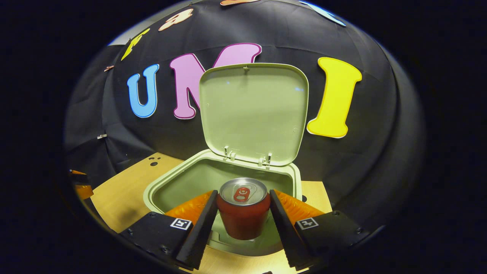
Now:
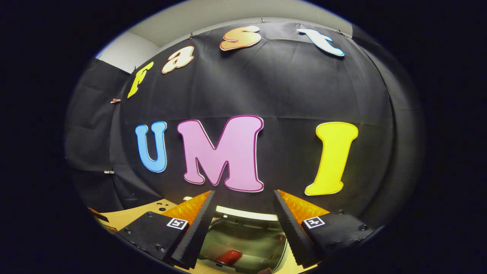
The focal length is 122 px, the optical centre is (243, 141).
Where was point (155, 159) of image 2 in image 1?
[145, 103]
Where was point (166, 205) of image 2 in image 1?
[158, 158]
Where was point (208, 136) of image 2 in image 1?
[202, 64]
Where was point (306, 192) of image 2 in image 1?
[309, 129]
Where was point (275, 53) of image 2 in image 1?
[276, 4]
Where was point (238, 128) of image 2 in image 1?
[234, 54]
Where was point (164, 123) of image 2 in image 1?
[157, 65]
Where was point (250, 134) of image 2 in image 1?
[247, 58]
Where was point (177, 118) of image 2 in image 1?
[170, 57]
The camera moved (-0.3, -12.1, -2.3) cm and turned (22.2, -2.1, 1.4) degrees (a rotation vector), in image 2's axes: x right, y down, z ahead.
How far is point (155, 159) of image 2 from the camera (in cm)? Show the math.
Same point in image 1: (145, 103)
Lens distortion: too large to triangulate
Estimated depth ≈ 52.3 cm
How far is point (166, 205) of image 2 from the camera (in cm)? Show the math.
Same point in image 1: (158, 158)
Lens distortion: too large to triangulate
Estimated depth ≈ 63.8 cm
